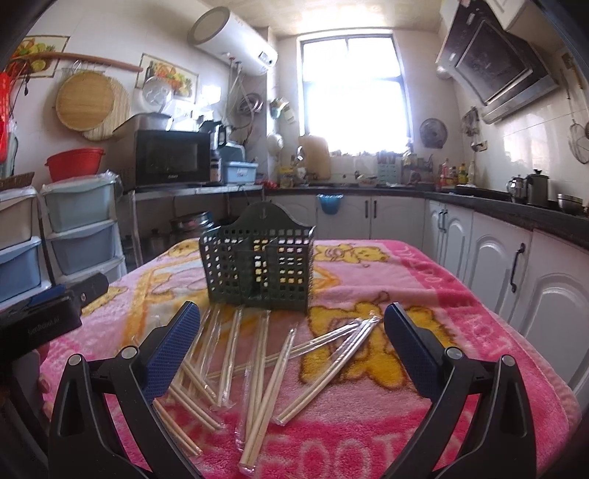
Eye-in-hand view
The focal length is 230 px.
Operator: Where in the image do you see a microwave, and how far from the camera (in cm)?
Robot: <169, 157>, 86.6cm
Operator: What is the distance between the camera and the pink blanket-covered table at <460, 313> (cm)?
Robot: 27.5cm
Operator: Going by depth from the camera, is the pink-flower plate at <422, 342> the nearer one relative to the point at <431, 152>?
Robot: not found
